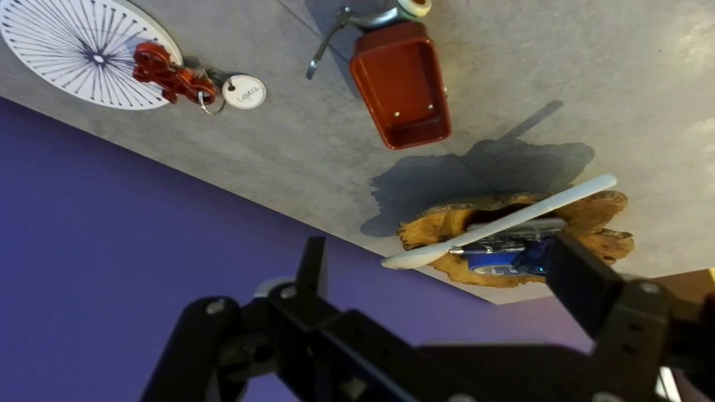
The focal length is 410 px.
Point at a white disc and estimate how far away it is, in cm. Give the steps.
Position in the image: (244, 92)
Edges: (222, 86), (265, 97)
Span in pixels = sqrt((265 - 222)^2 + (97 - 86)^2) = 44 px
Physical span ≈ 3.1 cm
Depth = focal length * physical span / span in pixels = 410 * 3.1 / 44 = 28.9 cm
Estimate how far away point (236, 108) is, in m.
0.328
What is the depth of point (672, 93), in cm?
31.2
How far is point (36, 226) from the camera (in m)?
0.321
